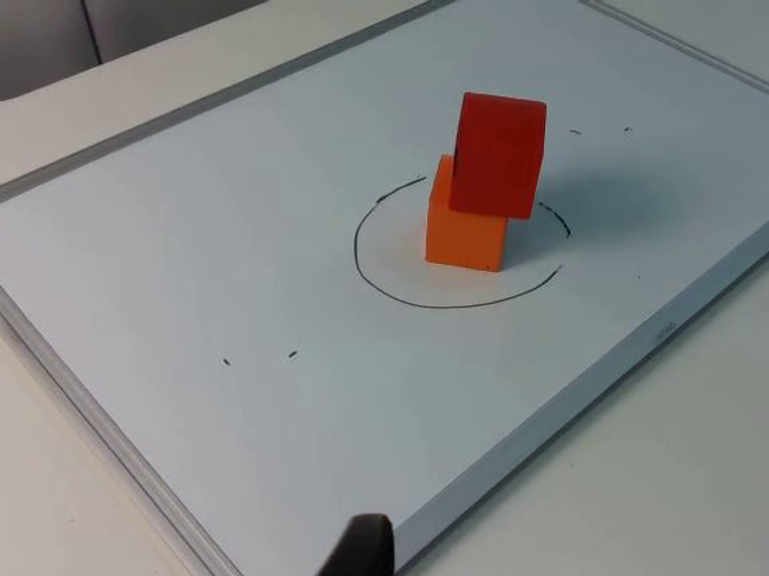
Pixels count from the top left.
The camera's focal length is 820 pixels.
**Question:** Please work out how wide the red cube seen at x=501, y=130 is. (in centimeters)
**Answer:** 4.9 cm

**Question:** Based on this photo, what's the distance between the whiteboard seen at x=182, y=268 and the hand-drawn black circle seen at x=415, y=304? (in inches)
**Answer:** 6.0 in

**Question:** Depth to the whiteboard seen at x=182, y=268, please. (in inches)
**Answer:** 20.9 in

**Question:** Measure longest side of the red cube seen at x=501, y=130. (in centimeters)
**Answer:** 6.9 cm

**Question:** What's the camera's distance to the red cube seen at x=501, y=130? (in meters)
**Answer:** 0.471 m

